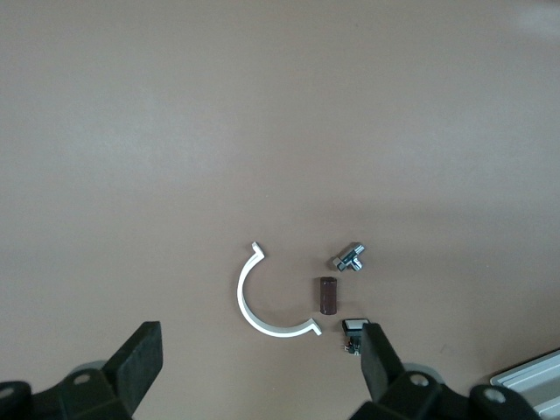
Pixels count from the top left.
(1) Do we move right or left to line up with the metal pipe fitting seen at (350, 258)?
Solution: I'd say right.
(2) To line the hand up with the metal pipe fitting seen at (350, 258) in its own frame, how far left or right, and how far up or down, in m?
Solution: Move 0.127m right and 0.052m down.
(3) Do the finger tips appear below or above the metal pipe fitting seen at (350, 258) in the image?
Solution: In the image, the finger tips are below the metal pipe fitting seen at (350, 258).
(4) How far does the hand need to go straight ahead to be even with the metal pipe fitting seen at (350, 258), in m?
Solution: Roughly 0.420m ahead of the tips.
